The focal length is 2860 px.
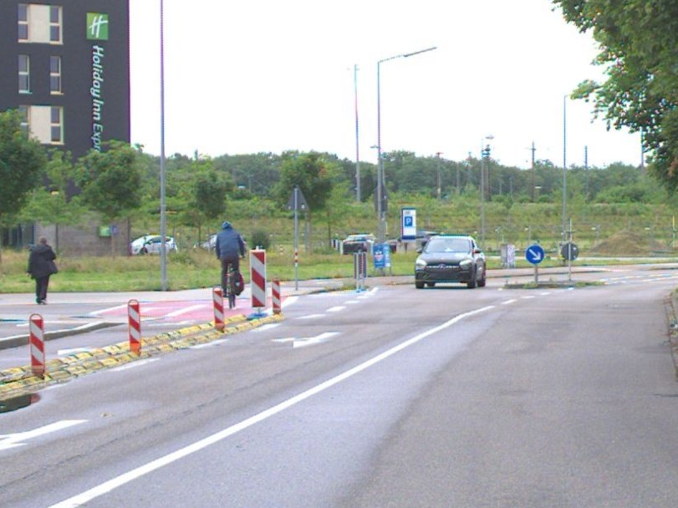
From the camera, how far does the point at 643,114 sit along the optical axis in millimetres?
64836

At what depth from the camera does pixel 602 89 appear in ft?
209

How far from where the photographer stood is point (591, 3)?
34.7m

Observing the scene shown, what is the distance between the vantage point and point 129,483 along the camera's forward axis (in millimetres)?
18567
